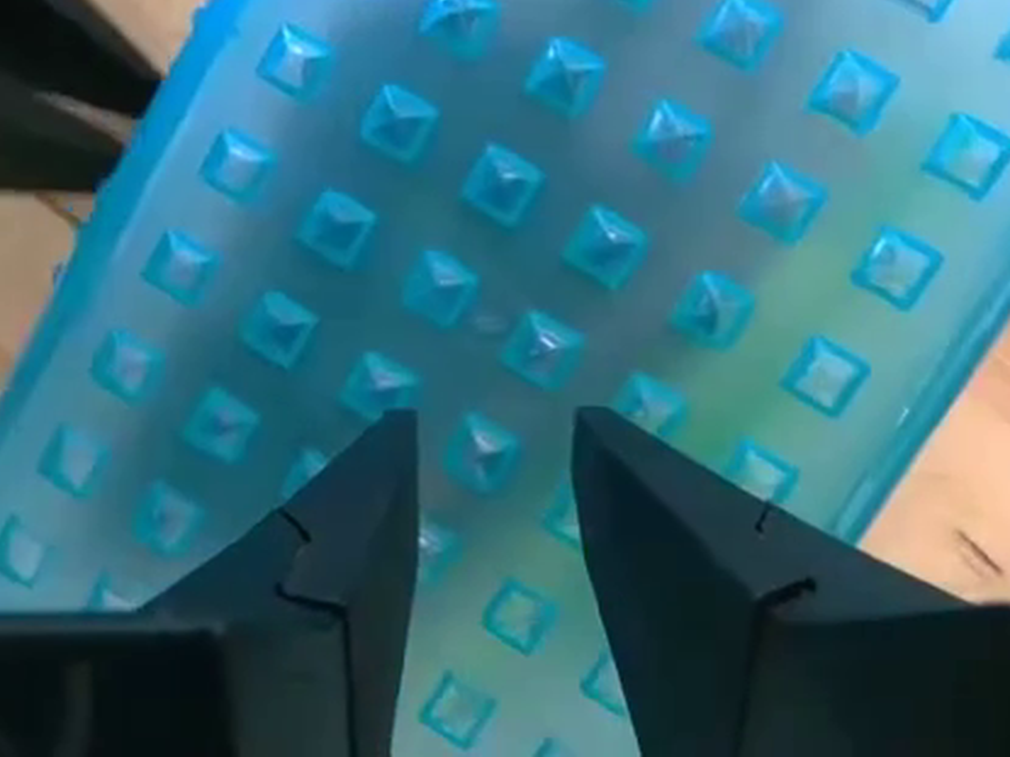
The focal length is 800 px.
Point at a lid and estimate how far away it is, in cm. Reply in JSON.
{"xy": [590, 149], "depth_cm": 11.0}
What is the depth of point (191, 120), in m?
0.117
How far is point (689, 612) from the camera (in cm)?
7.2
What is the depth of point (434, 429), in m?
0.117
